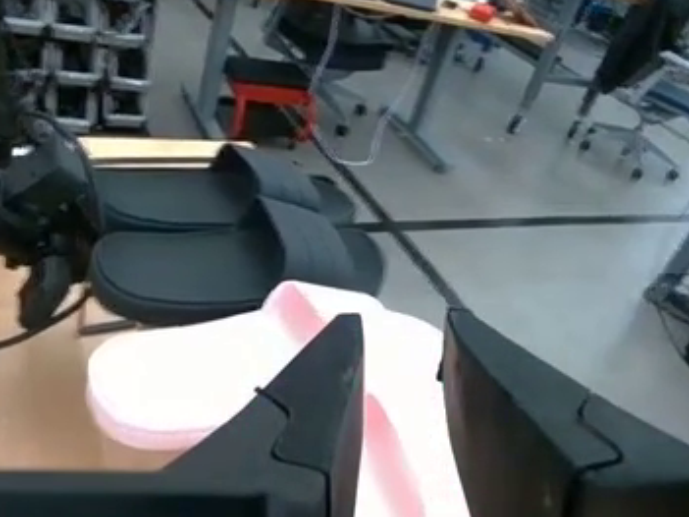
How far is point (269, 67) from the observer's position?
2.82m

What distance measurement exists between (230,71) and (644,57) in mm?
2651

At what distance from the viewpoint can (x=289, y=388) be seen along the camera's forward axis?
0.08 meters

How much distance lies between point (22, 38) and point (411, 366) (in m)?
2.15

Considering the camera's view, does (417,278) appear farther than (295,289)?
Yes

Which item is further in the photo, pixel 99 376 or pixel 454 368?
pixel 99 376

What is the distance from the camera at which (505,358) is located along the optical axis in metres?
0.09

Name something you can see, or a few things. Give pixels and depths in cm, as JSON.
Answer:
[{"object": "pink slides", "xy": [216, 386], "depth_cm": 39.5}]

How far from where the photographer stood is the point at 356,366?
0.271ft

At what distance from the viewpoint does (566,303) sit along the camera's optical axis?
259.1 centimetres

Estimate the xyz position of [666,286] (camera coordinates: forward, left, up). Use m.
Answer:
(2.858, -1.442, -0.121)

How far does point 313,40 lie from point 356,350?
2928 millimetres

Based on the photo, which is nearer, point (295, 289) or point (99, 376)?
point (99, 376)

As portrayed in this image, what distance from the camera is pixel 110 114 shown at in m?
2.36

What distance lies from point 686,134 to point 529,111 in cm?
137.6

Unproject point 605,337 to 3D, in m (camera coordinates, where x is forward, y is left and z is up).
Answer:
(2.474, -1.007, -0.301)

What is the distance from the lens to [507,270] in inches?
105.33

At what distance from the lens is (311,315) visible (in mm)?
438
